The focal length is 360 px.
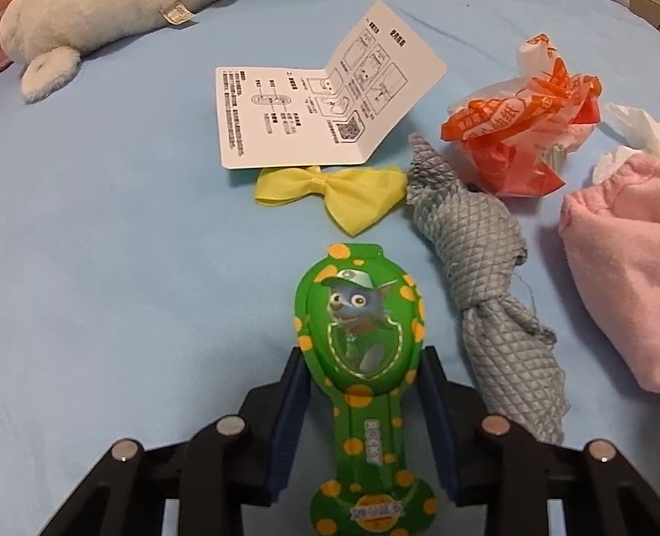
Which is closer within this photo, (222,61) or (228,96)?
(228,96)

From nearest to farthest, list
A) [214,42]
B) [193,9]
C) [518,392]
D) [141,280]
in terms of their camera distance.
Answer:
[518,392] → [141,280] → [214,42] → [193,9]

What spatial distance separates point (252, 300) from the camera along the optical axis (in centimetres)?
13.7

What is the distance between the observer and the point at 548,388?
102 millimetres

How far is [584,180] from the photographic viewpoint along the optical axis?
0.161 meters

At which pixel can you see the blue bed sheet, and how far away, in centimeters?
(65, 269), 14.8 centimeters

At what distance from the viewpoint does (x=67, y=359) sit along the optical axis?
0.418 feet

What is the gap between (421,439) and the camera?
0.112m

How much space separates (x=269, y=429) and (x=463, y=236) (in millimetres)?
91

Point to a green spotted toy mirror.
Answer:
(358, 333)

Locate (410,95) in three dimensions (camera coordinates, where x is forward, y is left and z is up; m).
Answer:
(0.145, -0.034, 0.077)

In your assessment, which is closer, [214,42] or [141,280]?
[141,280]

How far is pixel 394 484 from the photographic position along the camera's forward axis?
0.089 metres

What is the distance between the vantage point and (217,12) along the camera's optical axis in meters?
0.257

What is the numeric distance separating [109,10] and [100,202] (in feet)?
0.683

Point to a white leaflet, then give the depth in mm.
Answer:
(319,115), 179 mm

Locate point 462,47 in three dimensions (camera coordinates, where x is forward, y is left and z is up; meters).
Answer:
(0.217, -0.093, 0.162)

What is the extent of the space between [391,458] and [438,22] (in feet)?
0.977

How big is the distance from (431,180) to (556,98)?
62mm

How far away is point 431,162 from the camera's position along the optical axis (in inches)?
5.45
